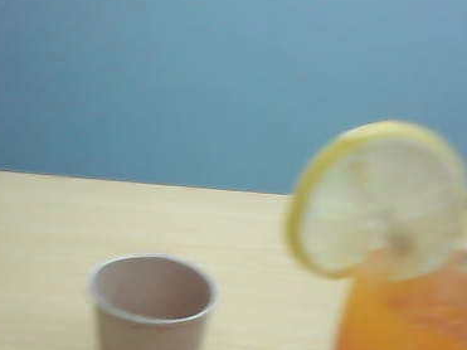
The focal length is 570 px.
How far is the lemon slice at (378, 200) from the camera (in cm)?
18.0
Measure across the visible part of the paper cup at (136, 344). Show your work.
Real size ≈ 5.7 cm
Opposite edges: (99, 349), (201, 337)
Size in the image = √((201 − 99)² + (349 − 337)²) = 103 px
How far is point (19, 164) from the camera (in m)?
0.724
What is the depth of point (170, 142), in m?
0.714
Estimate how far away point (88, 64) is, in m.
0.668
